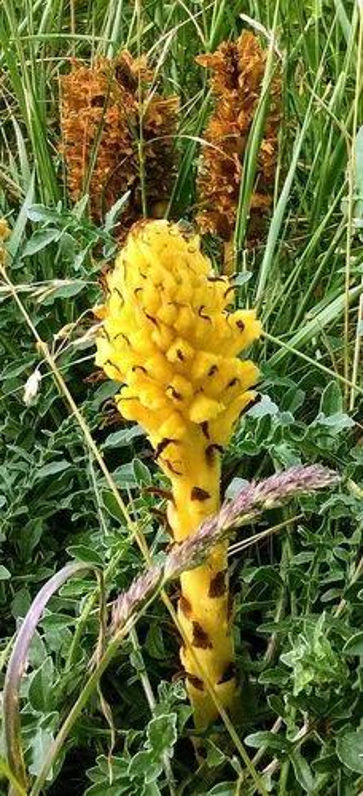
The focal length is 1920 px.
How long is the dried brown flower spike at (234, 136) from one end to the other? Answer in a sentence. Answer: It's 13.5 centimeters long.
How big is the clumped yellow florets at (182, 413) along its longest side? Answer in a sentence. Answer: It's about 23.1 centimeters long.
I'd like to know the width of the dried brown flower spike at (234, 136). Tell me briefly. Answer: Roughly 4.6 centimeters.
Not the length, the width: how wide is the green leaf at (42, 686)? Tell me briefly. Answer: Best guess: 1.1 centimeters.
